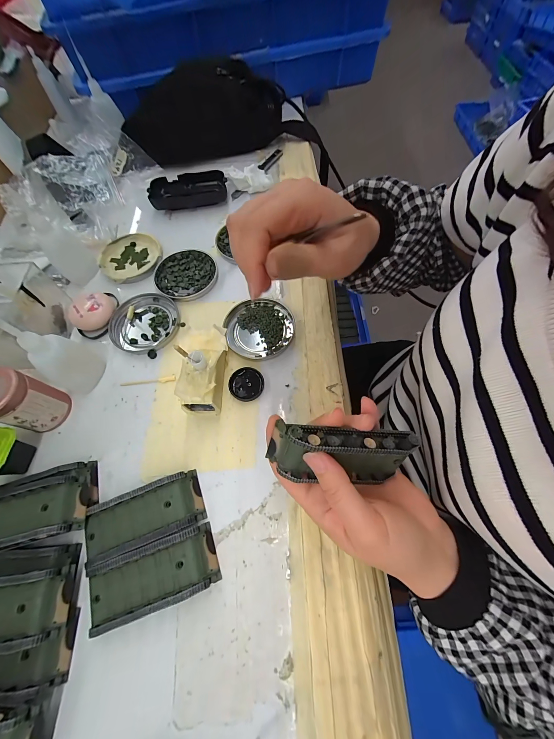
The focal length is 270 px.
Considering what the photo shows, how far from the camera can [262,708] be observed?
0.188m

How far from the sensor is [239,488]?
0.246 meters

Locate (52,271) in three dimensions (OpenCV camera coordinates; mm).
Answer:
(-292, -127, 354)

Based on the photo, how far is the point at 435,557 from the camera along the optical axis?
18.1 cm

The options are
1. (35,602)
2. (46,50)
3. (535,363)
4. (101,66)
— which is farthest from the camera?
(46,50)

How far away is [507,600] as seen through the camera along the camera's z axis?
0.585 feet

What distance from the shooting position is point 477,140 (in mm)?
1773

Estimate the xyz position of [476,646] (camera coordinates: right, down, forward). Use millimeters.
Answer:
(131, 181, 179)

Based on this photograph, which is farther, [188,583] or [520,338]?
[188,583]

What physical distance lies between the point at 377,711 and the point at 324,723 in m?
0.036

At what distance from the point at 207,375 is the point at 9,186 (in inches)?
18.49

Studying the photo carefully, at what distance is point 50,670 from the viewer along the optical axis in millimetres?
196

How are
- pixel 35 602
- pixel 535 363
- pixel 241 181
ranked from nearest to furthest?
pixel 535 363
pixel 35 602
pixel 241 181

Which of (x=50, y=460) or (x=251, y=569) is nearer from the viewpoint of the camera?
(x=251, y=569)

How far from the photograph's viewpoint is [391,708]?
0.185m

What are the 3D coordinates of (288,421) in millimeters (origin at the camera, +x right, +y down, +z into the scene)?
(12, 51, 269)

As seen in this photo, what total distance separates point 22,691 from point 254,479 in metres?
0.203

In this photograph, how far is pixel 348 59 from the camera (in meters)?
0.501

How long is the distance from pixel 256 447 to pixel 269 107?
52.9 centimetres

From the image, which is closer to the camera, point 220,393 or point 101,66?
point 220,393

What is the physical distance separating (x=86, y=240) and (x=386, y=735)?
1.823 feet

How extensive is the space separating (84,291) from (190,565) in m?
0.352

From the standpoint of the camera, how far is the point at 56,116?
0.545m
